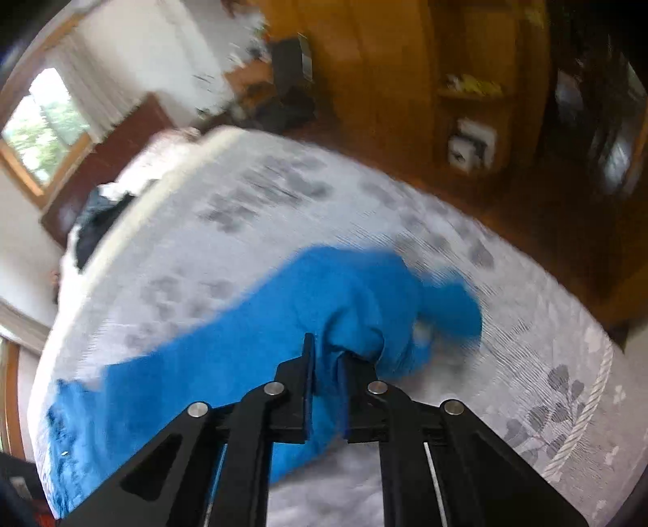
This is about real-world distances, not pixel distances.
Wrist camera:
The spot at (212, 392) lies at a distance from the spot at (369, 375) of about 134mm.
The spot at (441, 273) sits 170mm from the camera.
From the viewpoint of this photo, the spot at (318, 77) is 1089mm away.
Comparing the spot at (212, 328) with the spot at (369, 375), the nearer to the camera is the spot at (369, 375).
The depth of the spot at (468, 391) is 128mm.
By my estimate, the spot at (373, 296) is 111mm from the camera.
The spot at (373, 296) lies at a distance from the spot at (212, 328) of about 138mm.
